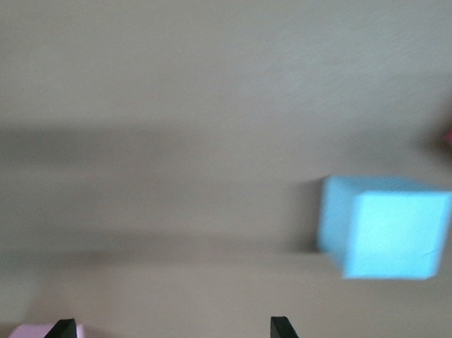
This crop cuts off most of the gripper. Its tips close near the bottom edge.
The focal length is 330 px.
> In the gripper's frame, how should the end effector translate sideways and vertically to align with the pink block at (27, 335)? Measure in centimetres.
14.1 centimetres left, 7.5 centimetres down
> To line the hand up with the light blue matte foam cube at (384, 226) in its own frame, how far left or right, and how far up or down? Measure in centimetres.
13.7 centimetres right, 3.9 centimetres up
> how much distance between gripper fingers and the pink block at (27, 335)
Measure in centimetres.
20.3 centimetres
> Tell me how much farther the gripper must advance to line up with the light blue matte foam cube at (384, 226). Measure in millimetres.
57 millimetres
